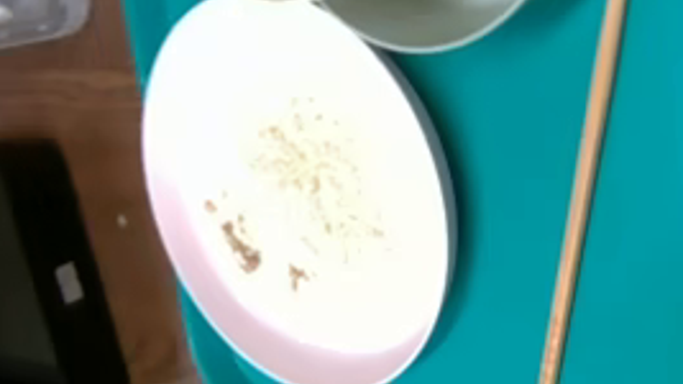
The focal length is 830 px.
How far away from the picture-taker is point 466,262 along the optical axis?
1.130ft

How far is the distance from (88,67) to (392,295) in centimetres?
23.1

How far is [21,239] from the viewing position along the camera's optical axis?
1.673 ft

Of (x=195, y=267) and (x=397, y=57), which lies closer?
(x=397, y=57)

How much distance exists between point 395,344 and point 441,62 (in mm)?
127

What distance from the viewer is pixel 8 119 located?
1.850ft

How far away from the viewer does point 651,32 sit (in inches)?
10.63

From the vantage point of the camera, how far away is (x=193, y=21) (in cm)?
38.6

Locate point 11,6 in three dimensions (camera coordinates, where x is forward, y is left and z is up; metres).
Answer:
(0.488, 0.170, 0.097)

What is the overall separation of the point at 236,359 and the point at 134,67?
0.535ft

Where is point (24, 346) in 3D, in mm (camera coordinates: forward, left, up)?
(629, 220, -111)

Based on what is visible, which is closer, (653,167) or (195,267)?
(653,167)

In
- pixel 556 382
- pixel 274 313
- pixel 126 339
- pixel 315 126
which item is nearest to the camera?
pixel 556 382

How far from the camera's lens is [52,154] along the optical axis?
0.53m

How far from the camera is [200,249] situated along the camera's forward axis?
0.45 metres

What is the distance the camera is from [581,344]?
1.037ft

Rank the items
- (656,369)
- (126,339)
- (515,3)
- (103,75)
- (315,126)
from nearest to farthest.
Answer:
(515,3)
(656,369)
(315,126)
(103,75)
(126,339)

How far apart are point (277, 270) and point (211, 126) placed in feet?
0.25

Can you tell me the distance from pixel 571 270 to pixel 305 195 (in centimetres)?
13.1

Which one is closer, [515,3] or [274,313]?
[515,3]

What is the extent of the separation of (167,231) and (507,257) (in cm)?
19.3

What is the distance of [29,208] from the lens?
1.683 ft

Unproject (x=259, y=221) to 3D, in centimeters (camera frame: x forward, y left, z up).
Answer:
(41.3, 3.7, -1.5)
